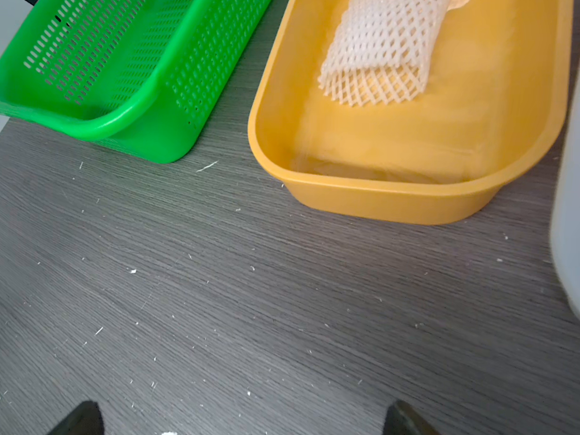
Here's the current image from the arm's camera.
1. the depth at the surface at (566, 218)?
10.8 cm
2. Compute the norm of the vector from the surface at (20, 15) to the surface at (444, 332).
75.2 cm
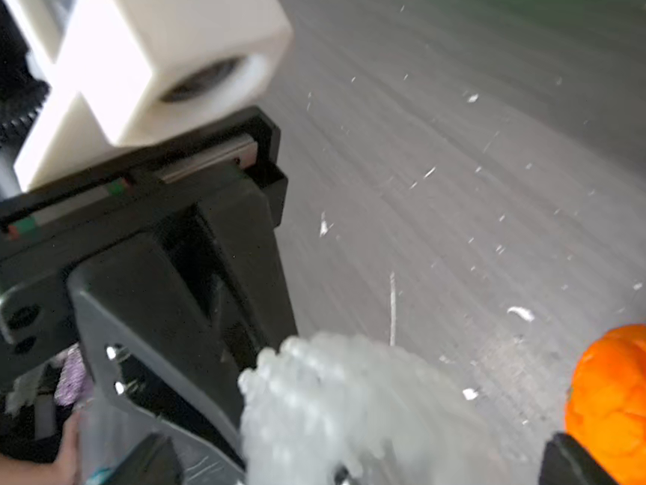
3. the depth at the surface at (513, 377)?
29.4 cm
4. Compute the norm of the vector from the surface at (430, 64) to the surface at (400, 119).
4.7 cm
